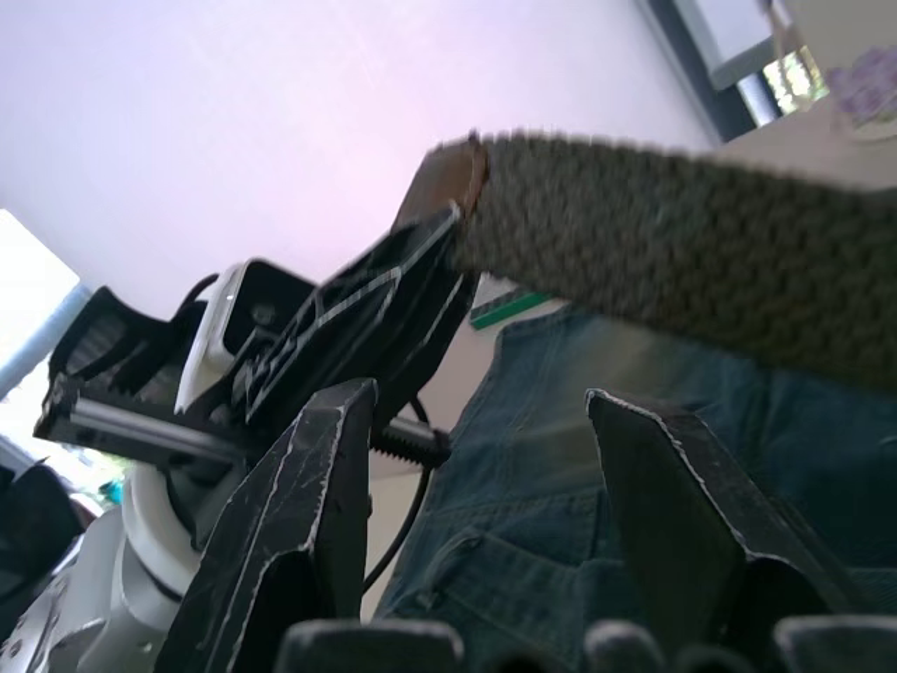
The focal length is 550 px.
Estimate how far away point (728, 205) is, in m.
0.09
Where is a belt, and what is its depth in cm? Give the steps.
Position in the image: (673, 253)
Edges: (641, 325), (677, 153)
Apparent size = √((677 − 641)² + (325 − 153)²) = 176 px
True size ≈ 2.9 cm
Depth = focal length × true size ÷ apparent size = 550 × 2.9 ÷ 176 = 9.1 cm
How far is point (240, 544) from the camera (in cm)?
6.0
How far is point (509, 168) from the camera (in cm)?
11.1
